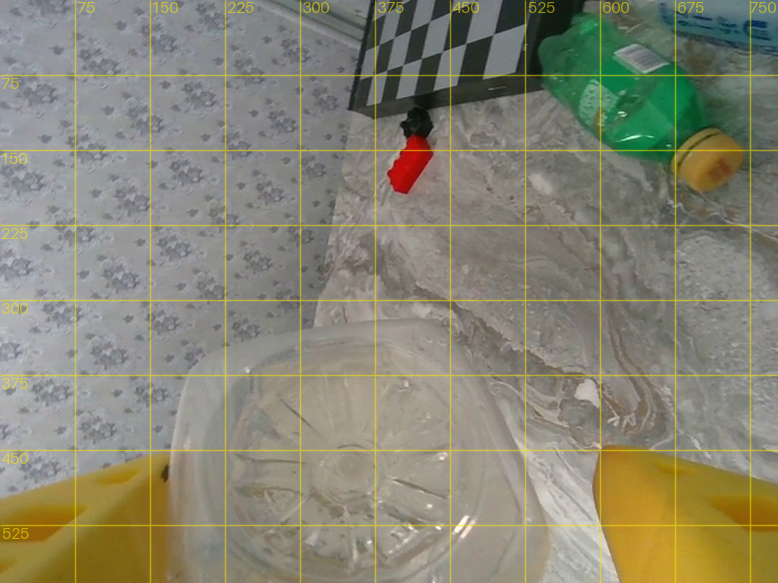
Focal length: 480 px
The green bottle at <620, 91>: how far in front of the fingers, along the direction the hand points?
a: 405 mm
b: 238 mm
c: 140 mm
b
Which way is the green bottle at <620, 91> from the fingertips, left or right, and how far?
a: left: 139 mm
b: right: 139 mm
b
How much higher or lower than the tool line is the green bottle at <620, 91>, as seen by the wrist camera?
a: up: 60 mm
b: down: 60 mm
a
